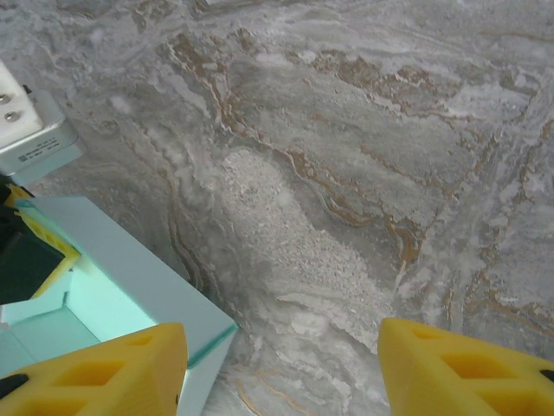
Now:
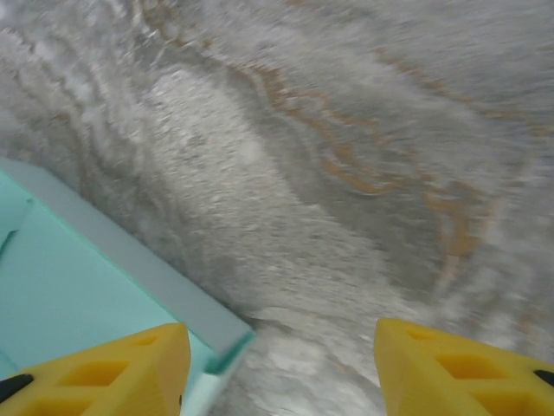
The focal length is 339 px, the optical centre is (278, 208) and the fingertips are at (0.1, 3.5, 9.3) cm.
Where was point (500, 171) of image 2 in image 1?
[429, 213]
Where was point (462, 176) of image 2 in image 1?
[409, 215]
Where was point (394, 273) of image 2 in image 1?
[370, 270]
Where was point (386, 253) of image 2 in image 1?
[366, 259]
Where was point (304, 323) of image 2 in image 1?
[314, 303]
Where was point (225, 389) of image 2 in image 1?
[259, 349]
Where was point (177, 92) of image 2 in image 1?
[240, 162]
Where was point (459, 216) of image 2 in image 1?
[407, 237]
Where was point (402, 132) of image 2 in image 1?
[374, 190]
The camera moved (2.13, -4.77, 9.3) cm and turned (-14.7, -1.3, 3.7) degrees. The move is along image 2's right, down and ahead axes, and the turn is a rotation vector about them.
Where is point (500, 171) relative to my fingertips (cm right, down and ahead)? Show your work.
Same point in image 1: (429, 213)
Lens distortion: small
With the camera's turn undone = (429, 213) rotated by (14.7, 1.3, -3.7) degrees = (441, 113)
Shift in x = 441 - 500 = -59 px
Pixels from centre = 441 - 278 = 163 px
Depth = (focal length * move right - pixels from centre * move ahead) / shift = (339 * 2.13 - 163 * 9.3) / (-59) = (722.07 - 1515.9) / (-59) = -793.83 / (-59) = 13.5 cm
Right of the camera ~ 9.0 cm
Down from the camera ~ -1.5 cm
Offset = (right, down, depth) - fingertips = (9.0, -1.5, 13.5) - (0.1, 3.5, 9.3) = (8.9, -5.0, 4.2) cm
Between the fingers? no
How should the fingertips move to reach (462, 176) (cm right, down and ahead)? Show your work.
Same point in image 1: (409, 215)
Lens distortion: small
With the camera's turn undone = (409, 215) rotated by (14.7, 1.3, -3.7) degrees = (420, 117)
Shift in y = 117 - 176 = -59 px
Pixels from centre = 117 - 208 = -91 px
Depth = (focal length * move down - pixels from centre * move ahead) / shift = (339 * (-4.77) - (-91) * 9.3) / (-59) = (-1617.03 - (-846.3)) / (-59) = -770.73 / (-59) = 13.1 cm
Right of the camera = (x - centre x) * depth / focal length = (462 - 278) * 13.1 / 339 = 7.1 cm
Down from the camera = (y - centre y) * depth / focal length = (176 - 208) * 13.1 / 339 = -1.2 cm
Offset = (right, down, depth) - fingertips = (7.1, -1.2, 13.1) - (0.1, 3.5, 9.3) = (7.0, -4.7, 3.8) cm
Between the fingers? no
